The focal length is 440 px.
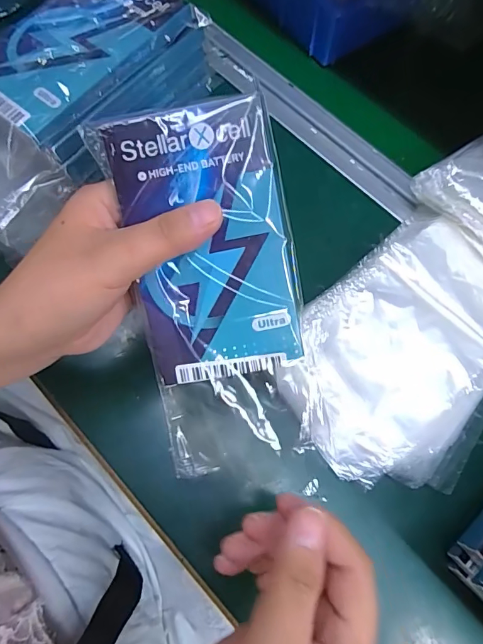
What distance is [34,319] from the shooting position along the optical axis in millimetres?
208

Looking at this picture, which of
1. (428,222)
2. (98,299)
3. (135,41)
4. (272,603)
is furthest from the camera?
(428,222)

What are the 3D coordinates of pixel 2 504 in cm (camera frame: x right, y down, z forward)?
(-17.3, 13.2, 31.8)

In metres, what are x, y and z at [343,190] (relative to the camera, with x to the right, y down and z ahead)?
(0.089, -0.115, 0.385)

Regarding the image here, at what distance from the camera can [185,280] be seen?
0.224 m

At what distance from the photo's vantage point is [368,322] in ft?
1.000

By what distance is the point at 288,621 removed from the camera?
17.3 centimetres

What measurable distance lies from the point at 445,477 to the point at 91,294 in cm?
24.4

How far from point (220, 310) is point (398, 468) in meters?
0.164

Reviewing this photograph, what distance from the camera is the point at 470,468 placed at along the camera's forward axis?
29.8 centimetres

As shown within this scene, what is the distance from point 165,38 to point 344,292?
198 millimetres

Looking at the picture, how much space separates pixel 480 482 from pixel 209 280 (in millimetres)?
230

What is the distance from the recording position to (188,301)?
22.5 cm

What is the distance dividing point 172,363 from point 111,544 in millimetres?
199

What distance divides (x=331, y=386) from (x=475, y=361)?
10.2 centimetres

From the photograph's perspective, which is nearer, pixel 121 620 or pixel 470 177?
pixel 121 620

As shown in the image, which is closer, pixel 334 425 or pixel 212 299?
pixel 212 299

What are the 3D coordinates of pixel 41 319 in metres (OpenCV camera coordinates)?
(-0.095, -0.001, 0.208)

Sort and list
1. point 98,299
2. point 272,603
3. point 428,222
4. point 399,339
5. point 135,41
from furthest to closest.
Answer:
point 428,222, point 399,339, point 135,41, point 98,299, point 272,603

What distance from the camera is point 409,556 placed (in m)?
0.282

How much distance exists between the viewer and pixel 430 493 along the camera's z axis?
292mm

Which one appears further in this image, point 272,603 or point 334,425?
point 334,425

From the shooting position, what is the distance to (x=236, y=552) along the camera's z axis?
0.220 metres
